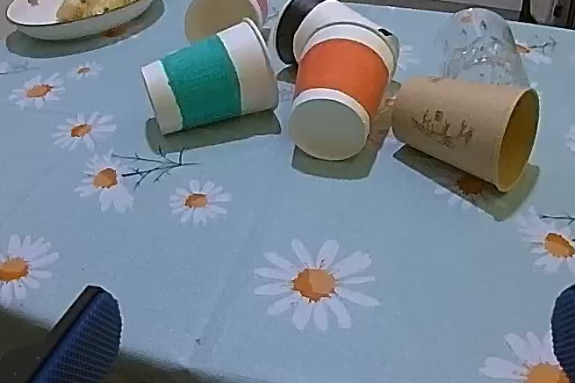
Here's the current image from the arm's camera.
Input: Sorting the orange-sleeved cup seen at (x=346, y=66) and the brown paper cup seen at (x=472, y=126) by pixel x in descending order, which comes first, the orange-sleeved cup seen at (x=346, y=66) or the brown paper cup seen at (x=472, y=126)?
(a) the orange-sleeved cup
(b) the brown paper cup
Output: b
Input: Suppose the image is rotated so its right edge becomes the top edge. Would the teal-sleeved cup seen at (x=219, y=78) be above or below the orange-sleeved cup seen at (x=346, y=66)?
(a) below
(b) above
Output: a
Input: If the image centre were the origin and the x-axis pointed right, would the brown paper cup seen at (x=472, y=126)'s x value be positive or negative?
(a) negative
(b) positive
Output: b
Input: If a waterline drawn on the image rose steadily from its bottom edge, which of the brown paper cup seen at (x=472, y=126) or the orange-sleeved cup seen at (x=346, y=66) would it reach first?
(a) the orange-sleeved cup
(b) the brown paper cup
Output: b
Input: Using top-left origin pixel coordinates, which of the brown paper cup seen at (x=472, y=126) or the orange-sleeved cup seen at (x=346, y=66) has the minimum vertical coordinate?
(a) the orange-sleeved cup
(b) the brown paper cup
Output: a
